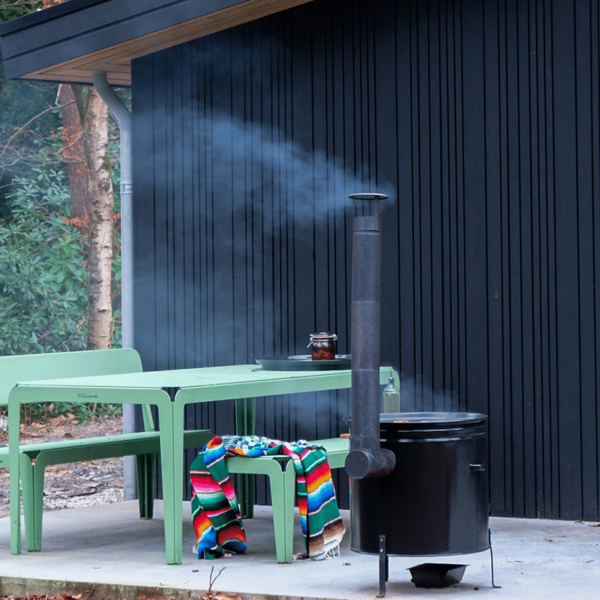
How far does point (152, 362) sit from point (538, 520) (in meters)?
3.33

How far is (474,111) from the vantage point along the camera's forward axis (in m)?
11.0

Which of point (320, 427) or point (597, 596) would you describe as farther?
point (320, 427)

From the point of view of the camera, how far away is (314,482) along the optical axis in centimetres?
903

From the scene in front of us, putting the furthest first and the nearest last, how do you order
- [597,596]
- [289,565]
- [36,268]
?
[36,268]
[289,565]
[597,596]

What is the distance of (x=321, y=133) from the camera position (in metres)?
11.8

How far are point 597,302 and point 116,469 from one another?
821 cm

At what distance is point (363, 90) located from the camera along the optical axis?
37.9 feet

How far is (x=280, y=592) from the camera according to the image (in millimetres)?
7518

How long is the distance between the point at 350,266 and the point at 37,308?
481 inches

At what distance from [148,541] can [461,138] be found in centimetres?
294

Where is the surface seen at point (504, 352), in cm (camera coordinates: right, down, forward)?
(112, 29, 1073)

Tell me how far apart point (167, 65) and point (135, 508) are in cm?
293

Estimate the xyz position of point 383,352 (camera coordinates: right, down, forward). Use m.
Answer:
(0.49, 0.30, 11.36)

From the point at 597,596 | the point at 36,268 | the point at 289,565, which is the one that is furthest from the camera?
the point at 36,268

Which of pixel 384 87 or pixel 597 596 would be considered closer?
pixel 597 596

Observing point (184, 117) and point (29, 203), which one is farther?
point (29, 203)

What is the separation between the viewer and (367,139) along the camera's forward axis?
11557mm

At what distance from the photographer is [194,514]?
30.0 ft

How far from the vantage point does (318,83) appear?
1182 centimetres

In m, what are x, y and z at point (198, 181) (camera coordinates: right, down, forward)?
(-0.65, -0.76, 12.54)

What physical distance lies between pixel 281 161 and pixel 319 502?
137 inches

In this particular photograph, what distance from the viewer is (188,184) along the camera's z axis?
12618mm
